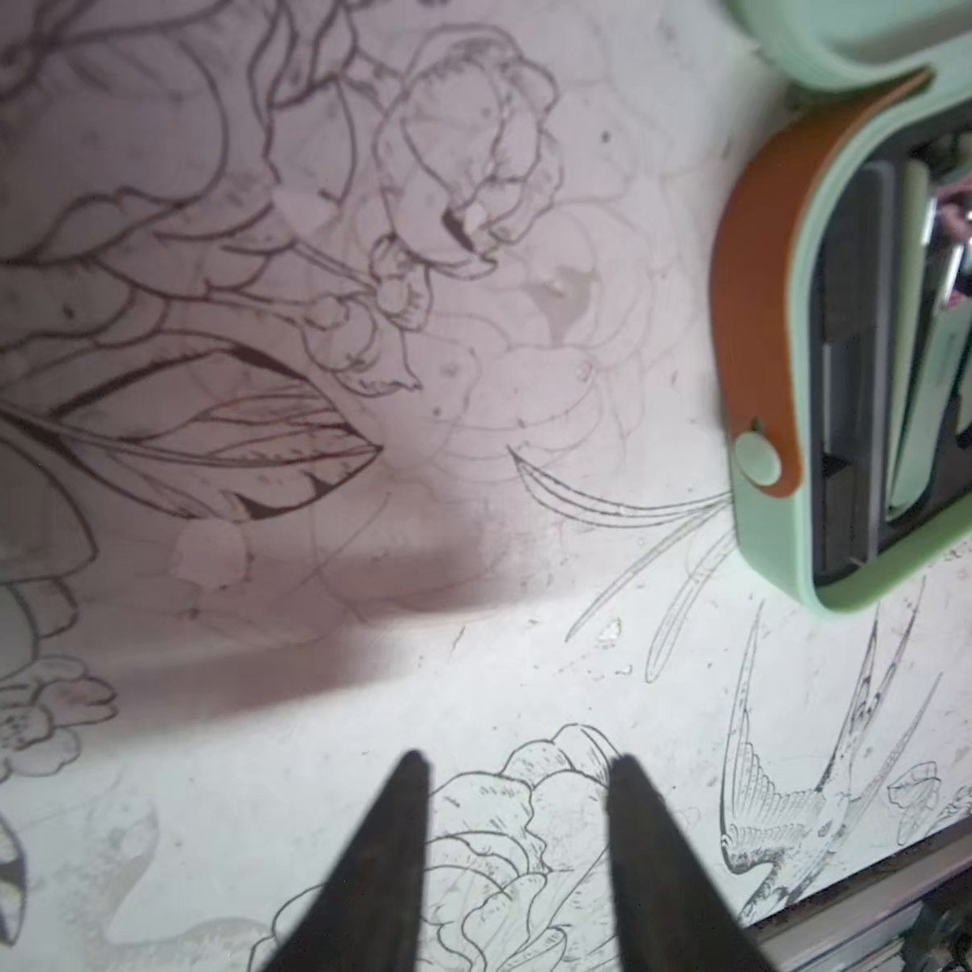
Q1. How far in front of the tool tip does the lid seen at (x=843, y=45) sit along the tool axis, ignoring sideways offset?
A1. 4.7 centimeters

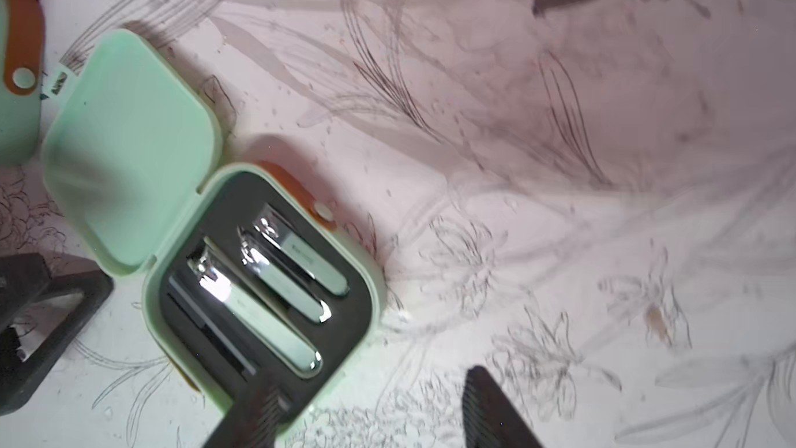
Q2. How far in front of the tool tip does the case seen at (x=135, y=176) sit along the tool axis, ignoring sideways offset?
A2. 14.0 centimeters

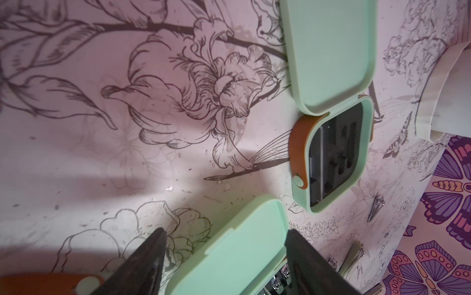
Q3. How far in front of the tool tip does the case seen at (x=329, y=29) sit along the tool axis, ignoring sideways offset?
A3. 9.8 centimeters

